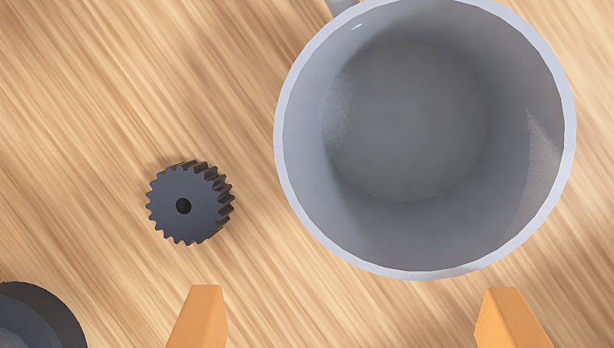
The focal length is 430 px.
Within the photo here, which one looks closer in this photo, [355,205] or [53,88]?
[355,205]

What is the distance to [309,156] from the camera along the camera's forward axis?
174 millimetres

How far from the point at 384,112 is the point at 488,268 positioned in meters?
0.098

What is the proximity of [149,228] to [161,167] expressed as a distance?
3.9 centimetres

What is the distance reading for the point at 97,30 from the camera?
9.42 inches

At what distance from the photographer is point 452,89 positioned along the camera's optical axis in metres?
0.208

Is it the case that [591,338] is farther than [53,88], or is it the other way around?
[53,88]

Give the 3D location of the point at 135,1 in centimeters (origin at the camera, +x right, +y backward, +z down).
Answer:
(-9.3, -23.2, -9.3)

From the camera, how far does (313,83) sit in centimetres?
16.0

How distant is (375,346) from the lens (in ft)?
0.798

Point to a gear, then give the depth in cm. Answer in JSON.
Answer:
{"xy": [201, 196], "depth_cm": 22.6}

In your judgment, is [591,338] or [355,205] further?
[591,338]

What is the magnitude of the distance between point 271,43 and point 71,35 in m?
0.117

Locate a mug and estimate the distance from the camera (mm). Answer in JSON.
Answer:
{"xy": [424, 135], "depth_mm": 214}

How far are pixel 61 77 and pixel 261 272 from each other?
16.2cm

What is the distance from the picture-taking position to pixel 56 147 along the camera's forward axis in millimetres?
257

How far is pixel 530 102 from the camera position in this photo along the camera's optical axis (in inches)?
5.63

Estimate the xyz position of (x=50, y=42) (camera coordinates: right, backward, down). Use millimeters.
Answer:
(-147, -245, -75)

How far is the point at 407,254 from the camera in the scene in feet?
0.485
